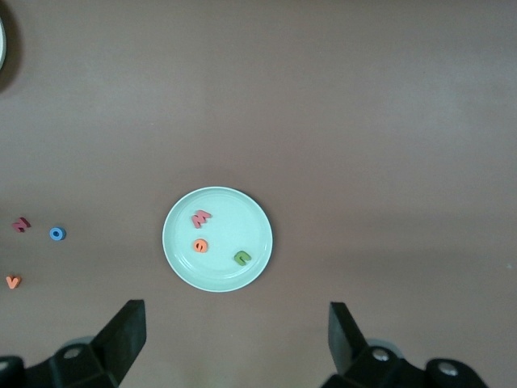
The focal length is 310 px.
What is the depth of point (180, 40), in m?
0.53
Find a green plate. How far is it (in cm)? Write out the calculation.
Pixel: (243, 210)
Edges: (162, 239), (272, 239)
Apparent span = 272 - 162 = 110 px
Physical span ≈ 19.9 cm
Distance = focal length × physical span / apparent span = 310 × 19.9 / 110 = 56.1 cm
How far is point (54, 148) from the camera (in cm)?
56.9
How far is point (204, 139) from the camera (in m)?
0.56
